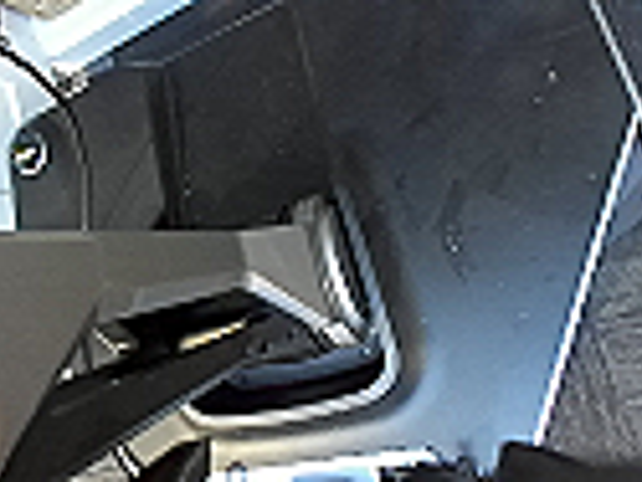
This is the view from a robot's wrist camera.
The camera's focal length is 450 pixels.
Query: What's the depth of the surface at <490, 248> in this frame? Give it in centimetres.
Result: About 37.4 centimetres.
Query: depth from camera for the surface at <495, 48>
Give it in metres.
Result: Close to 0.389 metres.
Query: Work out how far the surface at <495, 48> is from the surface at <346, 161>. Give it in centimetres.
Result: The distance is about 15.3 centimetres.
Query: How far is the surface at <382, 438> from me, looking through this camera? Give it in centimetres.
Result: 38.3 centimetres, roughly.
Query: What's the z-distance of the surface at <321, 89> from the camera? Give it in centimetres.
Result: 43.1 centimetres from the camera.
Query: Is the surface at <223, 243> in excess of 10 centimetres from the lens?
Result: Yes.
